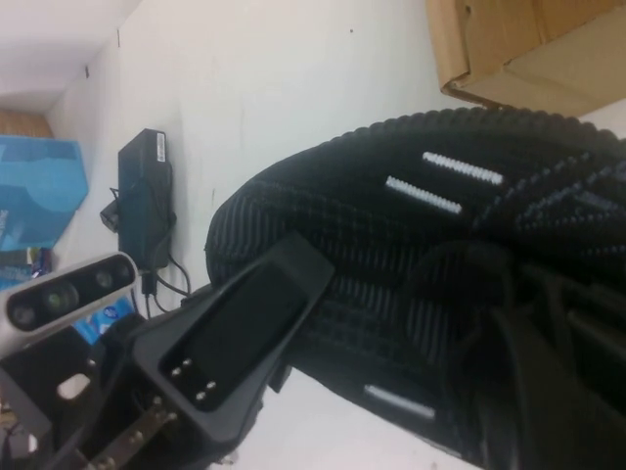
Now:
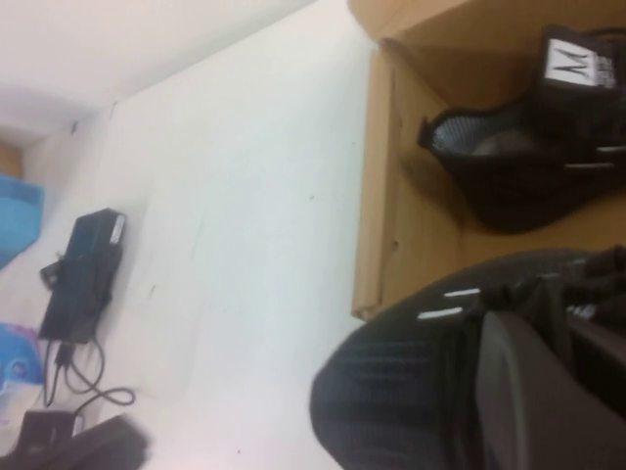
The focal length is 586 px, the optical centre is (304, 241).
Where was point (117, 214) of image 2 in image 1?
[156, 133]
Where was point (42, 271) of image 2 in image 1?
[102, 214]
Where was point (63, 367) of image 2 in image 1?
[151, 295]
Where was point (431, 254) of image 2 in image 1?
[508, 19]
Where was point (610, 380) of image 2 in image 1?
on the gripper
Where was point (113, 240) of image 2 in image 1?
[160, 159]
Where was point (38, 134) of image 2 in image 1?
[55, 92]
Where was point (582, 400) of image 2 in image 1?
on the gripper
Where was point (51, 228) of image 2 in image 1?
[97, 176]
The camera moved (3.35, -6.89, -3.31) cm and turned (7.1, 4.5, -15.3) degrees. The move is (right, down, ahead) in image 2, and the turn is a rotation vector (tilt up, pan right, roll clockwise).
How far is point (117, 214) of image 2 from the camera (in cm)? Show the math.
Same point in image 1: (156, 133)
Lens distortion: small
Corrected for the turn = (156, 133) rotated by (-7.1, -4.5, 15.3) degrees = (134, 163)
Parallax in y = 163 − 214 = -51 px
Pixels from centre = 163 − 241 = -78 px
Depth = (focal length × move down − pixels from centre × move ahead) / parallax = (586 × (-6.89) − (-78) × (-3.31)) / (-51) = (-4037.54 − 258.18) / (-51) = -4295.72 / (-51) = 84.2 cm
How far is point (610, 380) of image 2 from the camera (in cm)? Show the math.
Same point in image 1: it moves with the camera, so can't triangulate
Depth ≈ 8.8 cm
